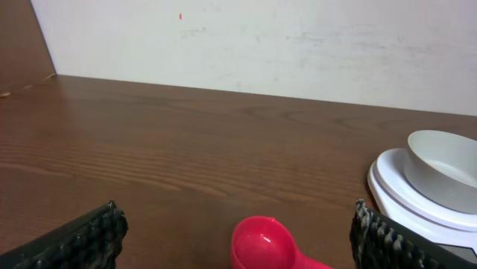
**Question:** Gripper-to-scoop located at (265, 249) alignment offset, please.
**Answer:** 2.6 centimeters to the right / 14.3 centimeters down

**Question:** Does the scale located at (444, 225) lie closer than 68 centimeters to the tips of the claw? Return a boolean.
**Answer:** true

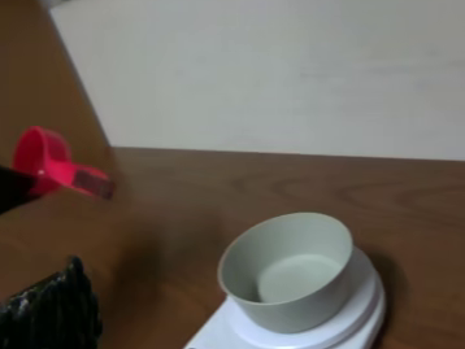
**Question:** Does the scoop located at (42, 152) lie closer than 18 centimeters to the tips of the claw? Return a boolean.
**Answer:** false

